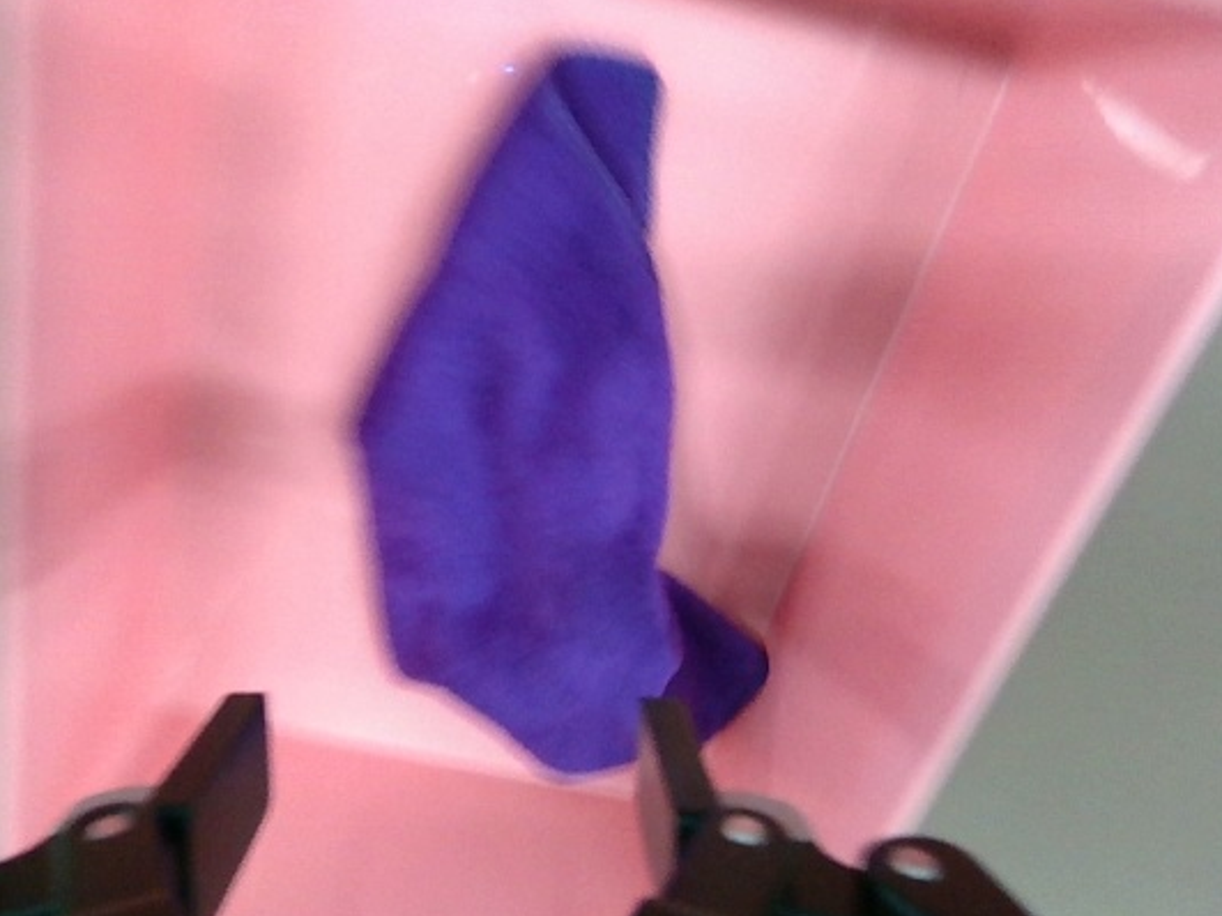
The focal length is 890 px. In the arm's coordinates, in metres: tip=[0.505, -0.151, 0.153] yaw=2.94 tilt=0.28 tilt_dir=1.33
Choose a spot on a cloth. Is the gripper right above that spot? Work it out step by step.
Cloth: at (525, 479)
Spot straight below the gripper: (484, 452)
Error right in the image ≈ 0.013 m
Error up in the image ≈ -0.009 m
Image right, in the arm's axes = (cos(yaw), sin(yaw)) = (cos(2.94), sin(2.94)) = (-0.980, 0.200)
Image up, in the arm's axes = (-sin(yaw), cos(yaw)) = (-0.200, -0.980)
Move = error right * image right + error up * image up = 0.013 * (-0.980, 0.200) + (-0.009) * (-0.200, -0.980) = (-0.011, 0.011) m
New position = tip + move = (0.505, -0.151) + (-0.011, 0.011) = (0.494, -0.140) m
Length of the move = sqrt((-0.011)^2 + 0.011^2) = 0.016 m
Lined up (within 0.02 m)? 0.016 < 0.02, so yes
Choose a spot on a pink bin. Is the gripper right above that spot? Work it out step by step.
Pink bin: at (1066, 318)
Spot straight below the gripper: (484, 452)
Error right in the image ≈ 0.143 m
Error up in the image ≈ 0.057 m
Image right, in the arm's axes = (cos(yaw), sin(yaw)) = (cos(2.94), sin(2.94)) = (-0.980, 0.200)
Image up, in the arm's axes = (-sin(yaw), cos(yaw)) = (-0.200, -0.980)
Move = error right * image right + error up * image up = 0.143 * (-0.980, 0.200) + 0.057 * (-0.200, -0.980) = (-0.152, -0.027) m
New position = tip + move = (0.505, -0.151) + (-0.152, -0.027) = (0.353, -0.178) m
Length of the move = sqrt((-0.152)^2 + (-0.027)^2) = 0.154 m
Lined up (within 0.02 m)? 0.154 >= 0.02, so no
